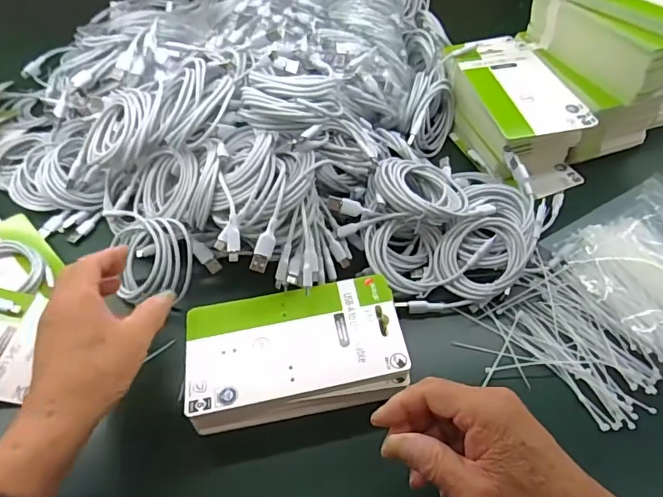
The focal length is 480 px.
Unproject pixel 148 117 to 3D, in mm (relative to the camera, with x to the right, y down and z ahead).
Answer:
(-182, -131, 503)

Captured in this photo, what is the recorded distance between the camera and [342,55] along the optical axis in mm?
555

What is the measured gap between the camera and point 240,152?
461 mm

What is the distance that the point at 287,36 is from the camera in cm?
57.7

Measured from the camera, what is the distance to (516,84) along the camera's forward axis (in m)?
0.550

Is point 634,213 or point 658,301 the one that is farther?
point 634,213

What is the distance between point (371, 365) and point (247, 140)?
240mm

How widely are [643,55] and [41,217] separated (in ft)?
2.213

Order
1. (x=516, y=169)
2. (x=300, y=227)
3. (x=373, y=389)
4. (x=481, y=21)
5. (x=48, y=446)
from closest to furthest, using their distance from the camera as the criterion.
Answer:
(x=48, y=446) < (x=373, y=389) < (x=300, y=227) < (x=516, y=169) < (x=481, y=21)

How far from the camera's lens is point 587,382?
0.396 meters

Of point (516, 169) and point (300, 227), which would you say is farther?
point (516, 169)

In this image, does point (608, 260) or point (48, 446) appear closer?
point (48, 446)

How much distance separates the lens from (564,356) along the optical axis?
41.5 centimetres

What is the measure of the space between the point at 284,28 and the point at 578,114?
0.342 metres

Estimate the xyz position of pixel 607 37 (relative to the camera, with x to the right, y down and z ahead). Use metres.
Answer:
(0.300, -0.229, 0.512)

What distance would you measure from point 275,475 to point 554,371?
25.1 centimetres

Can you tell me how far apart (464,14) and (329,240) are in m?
0.923

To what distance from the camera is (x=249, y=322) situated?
0.433 m

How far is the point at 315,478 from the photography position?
36.3 centimetres

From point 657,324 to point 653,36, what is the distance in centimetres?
29.0

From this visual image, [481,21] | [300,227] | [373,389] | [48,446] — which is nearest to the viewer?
[48,446]

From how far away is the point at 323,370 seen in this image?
39.2cm

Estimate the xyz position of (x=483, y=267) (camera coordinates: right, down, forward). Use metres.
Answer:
(0.149, 0.019, 0.464)
